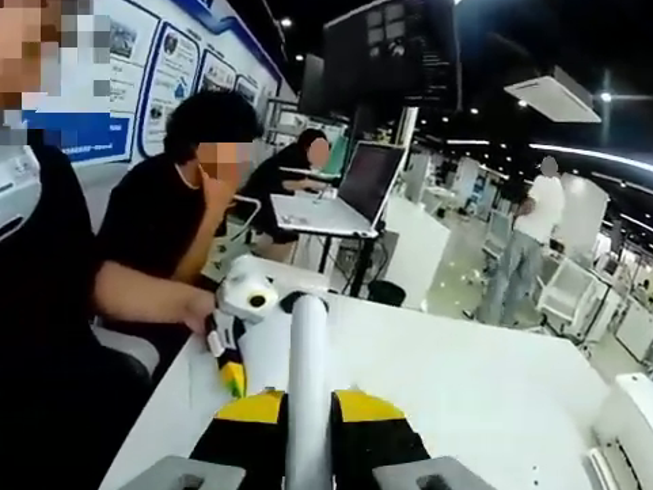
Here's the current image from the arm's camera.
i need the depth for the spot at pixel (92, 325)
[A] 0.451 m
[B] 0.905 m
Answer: [A]
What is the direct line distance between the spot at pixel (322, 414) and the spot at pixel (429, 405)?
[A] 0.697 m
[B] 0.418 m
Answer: [B]
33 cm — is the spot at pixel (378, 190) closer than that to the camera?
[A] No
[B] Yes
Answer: [A]
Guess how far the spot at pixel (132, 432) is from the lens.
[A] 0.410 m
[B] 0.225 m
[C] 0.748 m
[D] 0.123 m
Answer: [B]
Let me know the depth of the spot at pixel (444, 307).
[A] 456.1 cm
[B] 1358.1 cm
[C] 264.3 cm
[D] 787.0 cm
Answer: [C]
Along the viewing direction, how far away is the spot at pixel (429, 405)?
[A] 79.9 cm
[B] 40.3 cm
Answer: [B]
